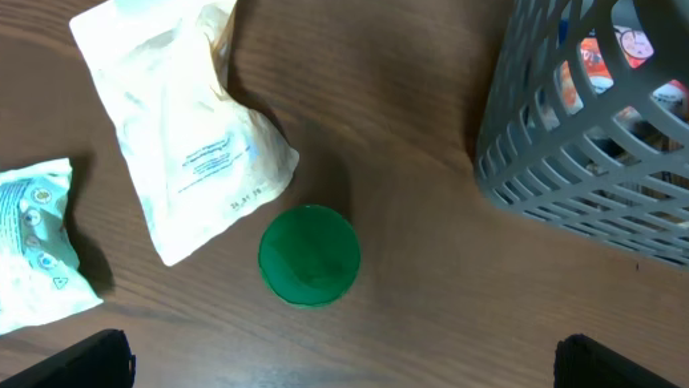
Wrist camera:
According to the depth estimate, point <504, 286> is 36 cm from the camera.
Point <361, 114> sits 39 cm from the camera.
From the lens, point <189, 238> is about 34 cm away.
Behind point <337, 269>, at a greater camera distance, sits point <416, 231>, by 9 cm.
